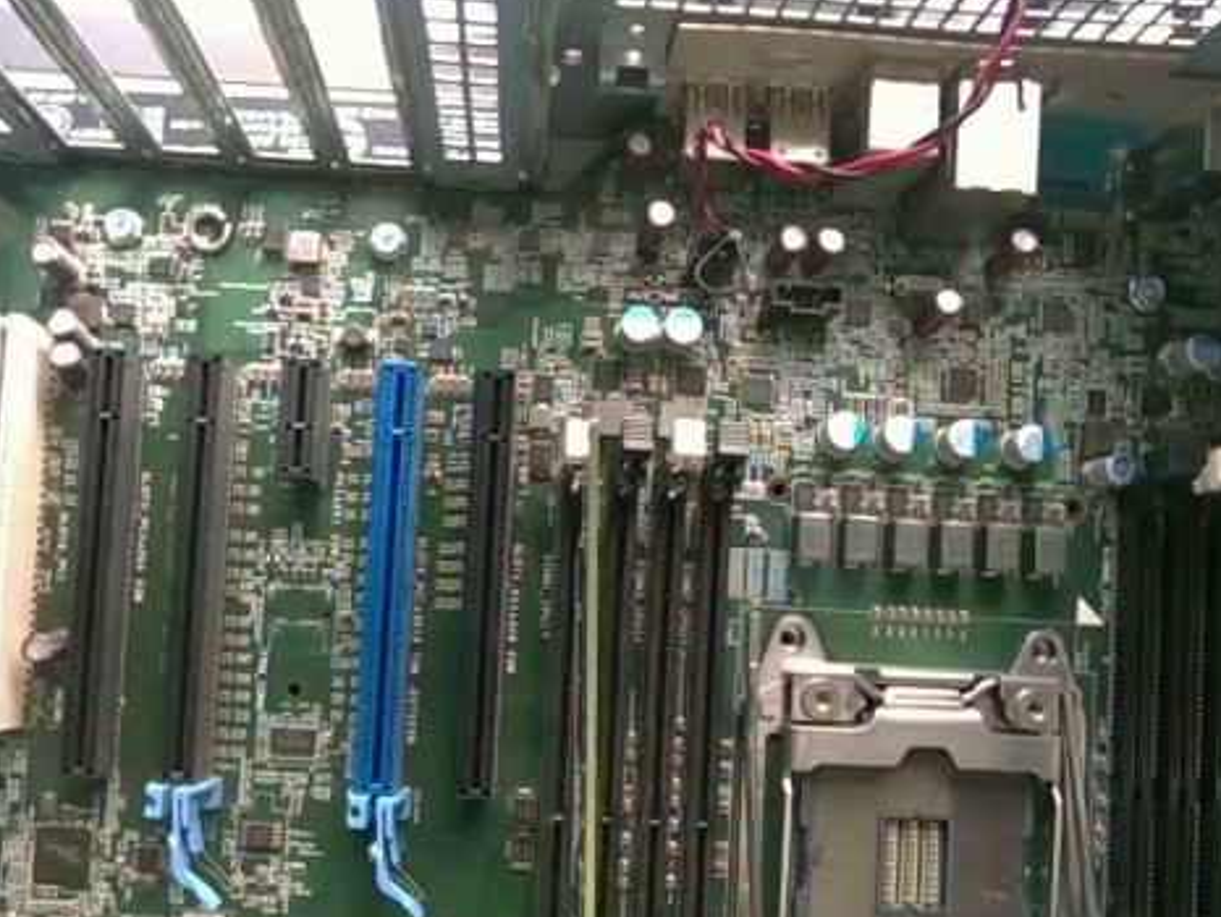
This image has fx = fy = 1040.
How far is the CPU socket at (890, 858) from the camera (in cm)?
22.9
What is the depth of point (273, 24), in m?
0.17
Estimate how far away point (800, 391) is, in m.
0.23
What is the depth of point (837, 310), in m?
0.22
